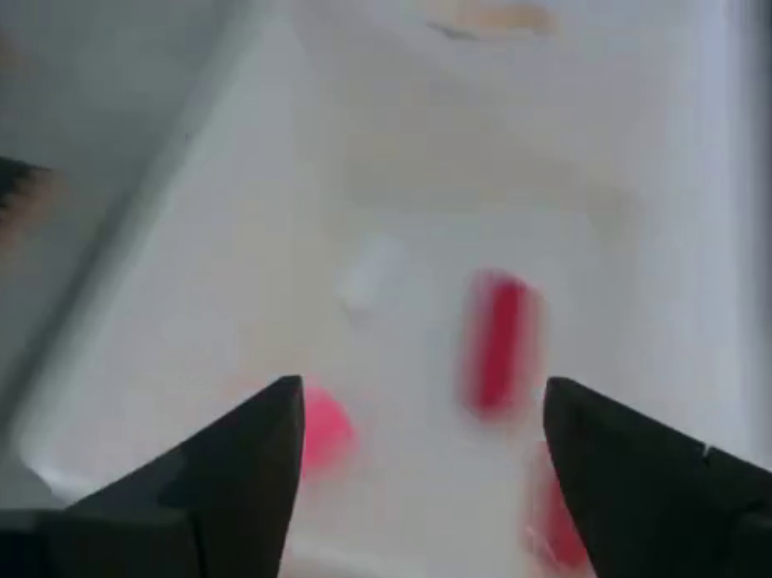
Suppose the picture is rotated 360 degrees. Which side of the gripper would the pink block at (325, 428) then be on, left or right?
left
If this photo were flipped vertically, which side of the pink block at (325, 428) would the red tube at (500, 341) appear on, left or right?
right
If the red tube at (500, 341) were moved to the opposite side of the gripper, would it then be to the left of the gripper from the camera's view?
yes
